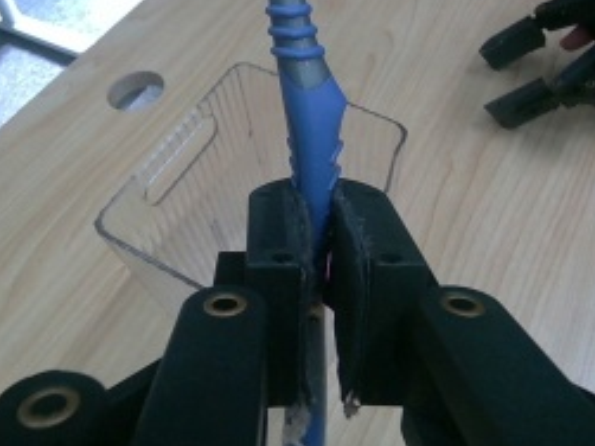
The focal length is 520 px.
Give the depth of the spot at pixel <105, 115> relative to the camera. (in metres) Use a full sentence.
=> In camera coordinates, the spot at pixel <105, 115> has a depth of 0.413 m.
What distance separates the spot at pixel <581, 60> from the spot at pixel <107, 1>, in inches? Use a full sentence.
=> Between the spot at pixel <581, 60> and the spot at pixel <107, 1>, the distance is 66.9 in.
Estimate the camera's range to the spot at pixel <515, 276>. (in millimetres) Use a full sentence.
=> The spot at pixel <515, 276> has a depth from the camera of 299 mm.
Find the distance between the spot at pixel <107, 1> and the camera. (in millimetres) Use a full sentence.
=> Relative to the camera, the spot at pixel <107, 1> sits at a depth of 1662 mm.
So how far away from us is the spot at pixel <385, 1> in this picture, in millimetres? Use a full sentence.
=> The spot at pixel <385, 1> is at a depth of 465 mm.
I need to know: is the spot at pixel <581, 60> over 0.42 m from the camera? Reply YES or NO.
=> NO
